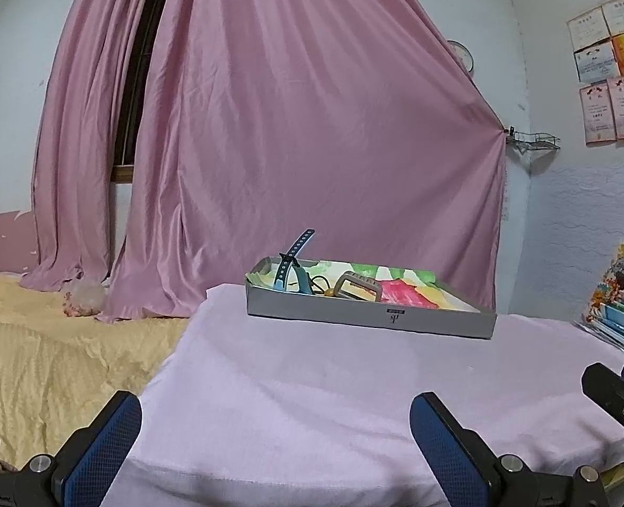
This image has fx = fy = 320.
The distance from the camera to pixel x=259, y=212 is 1184 millimetres.
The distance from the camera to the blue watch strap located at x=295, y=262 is 407 millimetres.
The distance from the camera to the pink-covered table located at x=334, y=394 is 230 millimetres.
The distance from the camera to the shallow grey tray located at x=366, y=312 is 383 millimetres.
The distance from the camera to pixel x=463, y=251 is 1292 millimetres.
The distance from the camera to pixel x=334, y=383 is 248 millimetres.
